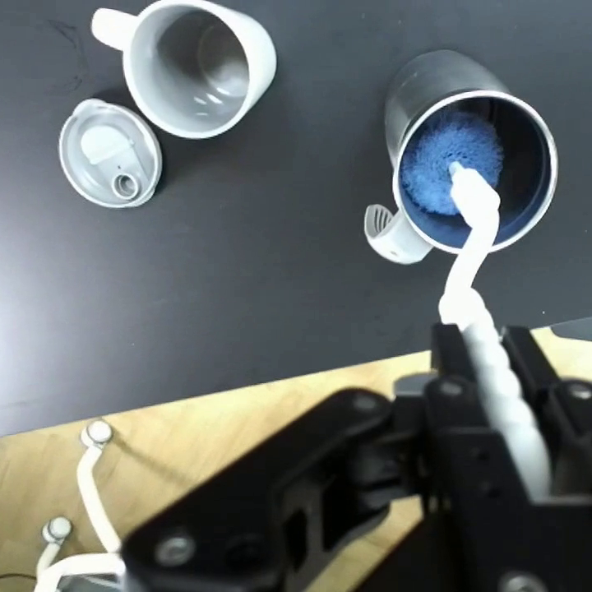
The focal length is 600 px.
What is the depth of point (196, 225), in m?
0.572
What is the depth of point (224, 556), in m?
0.083
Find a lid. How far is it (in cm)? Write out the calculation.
Pixel: (106, 146)
Opposite edges: (59, 140), (161, 171)
Size in the image = √((161 - 59)² + (171 - 140)²) = 107 px
Physical size ≈ 9.0 cm
Depth = focal length · physical size / size in the image = 600 · 9.0 / 107 = 50.5 cm
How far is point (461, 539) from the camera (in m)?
0.078
